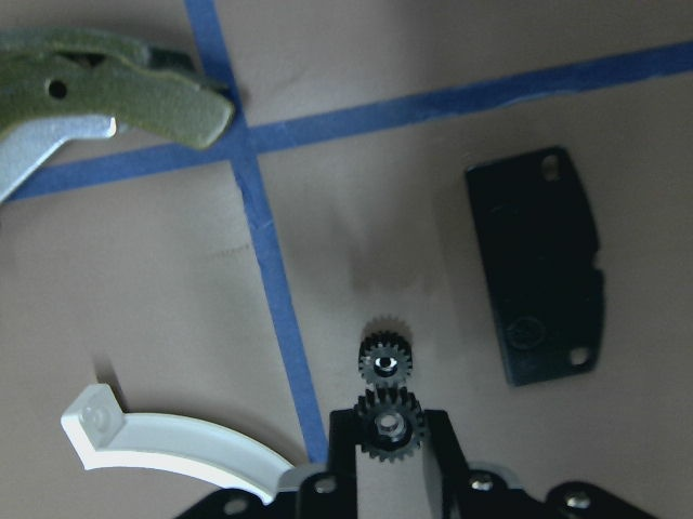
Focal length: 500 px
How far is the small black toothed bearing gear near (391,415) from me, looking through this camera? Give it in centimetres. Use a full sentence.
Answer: From the lens, the small black toothed bearing gear near (391,415) is about 15.4 cm away.
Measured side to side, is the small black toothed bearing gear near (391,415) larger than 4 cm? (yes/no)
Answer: No.
